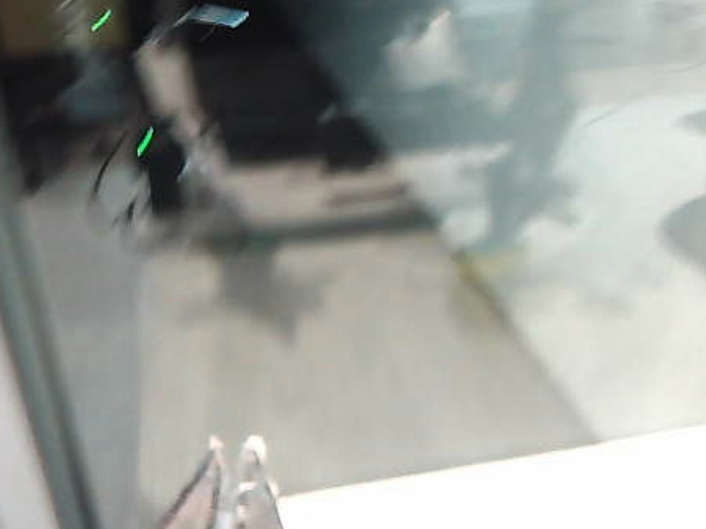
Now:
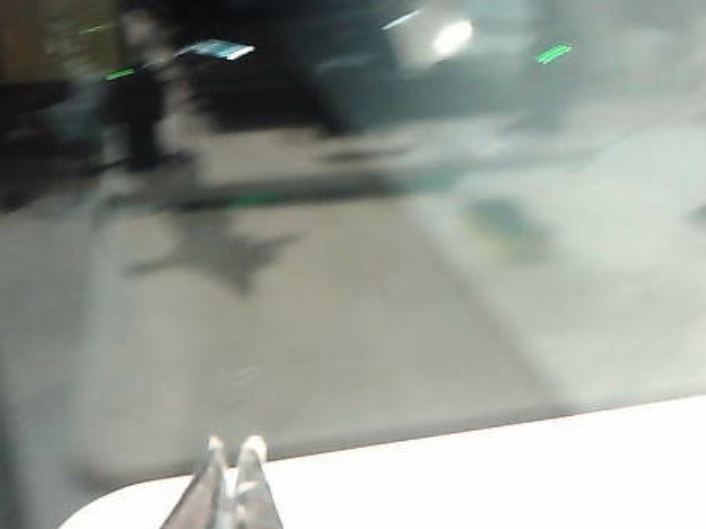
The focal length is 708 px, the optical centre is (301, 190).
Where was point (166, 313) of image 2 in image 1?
[207, 365]
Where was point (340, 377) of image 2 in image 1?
[354, 427]
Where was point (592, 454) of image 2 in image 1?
[554, 497]
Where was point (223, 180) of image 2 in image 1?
[247, 220]
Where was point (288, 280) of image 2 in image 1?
[308, 328]
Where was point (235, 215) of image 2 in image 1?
[259, 257]
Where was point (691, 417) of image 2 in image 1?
[636, 461]
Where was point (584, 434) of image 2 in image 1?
[550, 478]
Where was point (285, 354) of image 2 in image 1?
[308, 404]
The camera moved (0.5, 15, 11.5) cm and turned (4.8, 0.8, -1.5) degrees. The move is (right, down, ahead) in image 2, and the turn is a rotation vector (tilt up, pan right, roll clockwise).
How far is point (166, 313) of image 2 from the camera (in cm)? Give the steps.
In image 1: (207, 365)
Lens distortion: small
Without the rotation = (207, 365) rotated by (-4.8, -0.8, 1.5) degrees = (189, 427)
Disparity in y = 427 - 313 = 114 px
Pixels from centre = 427 - 190 = 237 px
Depth = (focal length * move down - pixels from centre * move ahead) / disparity = (708 * 15 - 237 * 11.5) / 114 = (10620 - 2725.5) / 114 = 7894.5 / 114 = 69.2 cm
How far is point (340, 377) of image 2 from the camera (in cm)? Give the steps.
In image 1: (354, 427)
Lens distortion: small
Without the rotation = (354, 427) rotated by (-4.8, -0.8, 1.5) degrees = (338, 496)
Disparity in y = 496 - 377 = 119 px
Pixels from centre = 496 - 190 = 306 px
Depth = (focal length * move down - pixels from centre * move ahead) / disparity = (708 * 15 - 306 * 11.5) / 119 = (10620 - 3519) / 119 = 7101 / 119 = 59.7 cm
